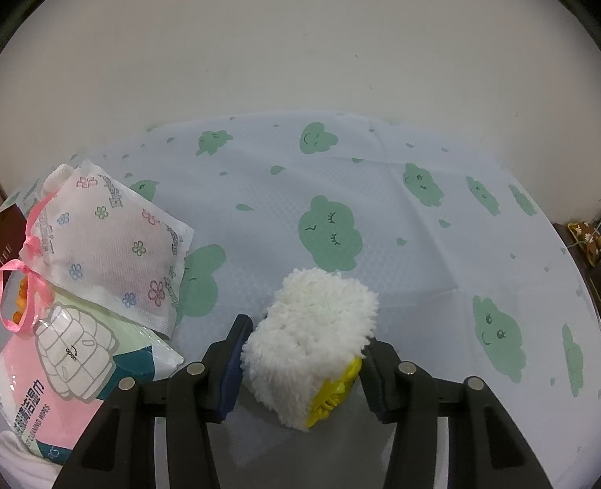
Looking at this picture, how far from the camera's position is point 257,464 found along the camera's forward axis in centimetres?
7.4

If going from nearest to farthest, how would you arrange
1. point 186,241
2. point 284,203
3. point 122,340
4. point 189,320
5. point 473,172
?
point 122,340 < point 189,320 < point 186,241 < point 284,203 < point 473,172

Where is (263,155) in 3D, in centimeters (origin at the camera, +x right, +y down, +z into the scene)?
(-3.7, -9.0, 23.3)

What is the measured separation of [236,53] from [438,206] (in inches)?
11.76

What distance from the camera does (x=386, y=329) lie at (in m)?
0.115

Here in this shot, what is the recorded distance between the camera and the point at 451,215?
17.8cm

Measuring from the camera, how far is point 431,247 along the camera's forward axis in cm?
15.3

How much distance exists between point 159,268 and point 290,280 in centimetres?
7.1

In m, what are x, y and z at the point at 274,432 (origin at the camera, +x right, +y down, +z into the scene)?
(-0.012, 0.084, 0.085)

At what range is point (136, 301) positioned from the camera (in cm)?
9.4

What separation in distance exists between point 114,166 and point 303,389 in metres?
0.342

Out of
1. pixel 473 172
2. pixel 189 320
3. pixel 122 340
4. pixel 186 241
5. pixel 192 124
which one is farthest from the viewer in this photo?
pixel 192 124

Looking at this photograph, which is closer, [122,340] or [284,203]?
[122,340]

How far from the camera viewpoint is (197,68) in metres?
0.245

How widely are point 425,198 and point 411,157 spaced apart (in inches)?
3.04

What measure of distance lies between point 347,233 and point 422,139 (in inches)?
8.90

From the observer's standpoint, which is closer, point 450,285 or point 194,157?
point 450,285

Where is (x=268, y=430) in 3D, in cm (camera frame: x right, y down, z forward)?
(-1.5, 8.3, 8.5)

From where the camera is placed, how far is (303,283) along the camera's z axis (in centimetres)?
11.3

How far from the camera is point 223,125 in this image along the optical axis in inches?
11.19

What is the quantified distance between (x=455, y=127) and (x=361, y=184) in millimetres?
235

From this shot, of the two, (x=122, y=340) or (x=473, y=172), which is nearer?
(x=122, y=340)

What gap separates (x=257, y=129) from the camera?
27.2 cm
